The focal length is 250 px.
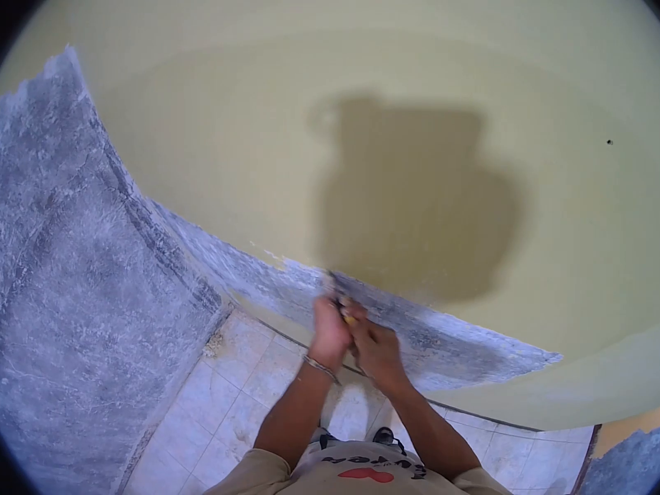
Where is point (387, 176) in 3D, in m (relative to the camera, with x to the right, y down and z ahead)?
(0.053, -0.066, 0.227)

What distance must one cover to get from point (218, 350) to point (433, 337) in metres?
1.517

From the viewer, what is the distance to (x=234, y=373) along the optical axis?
1.451 metres

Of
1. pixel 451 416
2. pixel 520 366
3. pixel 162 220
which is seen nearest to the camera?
pixel 520 366

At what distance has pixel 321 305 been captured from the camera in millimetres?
408

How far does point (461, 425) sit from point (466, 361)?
124.7cm

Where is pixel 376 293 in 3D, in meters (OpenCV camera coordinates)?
(0.082, 0.081, 0.437)

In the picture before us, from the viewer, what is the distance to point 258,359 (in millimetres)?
1490

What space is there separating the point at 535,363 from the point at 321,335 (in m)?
0.442

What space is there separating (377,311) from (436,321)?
4.83 inches

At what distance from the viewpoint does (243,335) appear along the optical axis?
61.79 inches

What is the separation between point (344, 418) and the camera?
49.16 inches

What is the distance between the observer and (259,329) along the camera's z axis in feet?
5.224

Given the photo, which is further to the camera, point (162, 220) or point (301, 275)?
point (162, 220)

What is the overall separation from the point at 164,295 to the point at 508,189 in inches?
54.32

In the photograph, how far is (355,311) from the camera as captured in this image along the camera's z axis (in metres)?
0.413

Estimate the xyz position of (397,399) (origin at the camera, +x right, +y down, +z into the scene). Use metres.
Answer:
(0.098, 0.228, 0.321)

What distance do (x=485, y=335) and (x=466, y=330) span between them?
0.039 m

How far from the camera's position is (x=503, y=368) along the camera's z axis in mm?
431

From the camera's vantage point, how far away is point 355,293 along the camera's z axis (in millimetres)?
474

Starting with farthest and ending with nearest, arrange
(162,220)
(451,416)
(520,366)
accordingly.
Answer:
1. (451,416)
2. (162,220)
3. (520,366)

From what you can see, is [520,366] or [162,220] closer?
[520,366]

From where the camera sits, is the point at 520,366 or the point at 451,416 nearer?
the point at 520,366
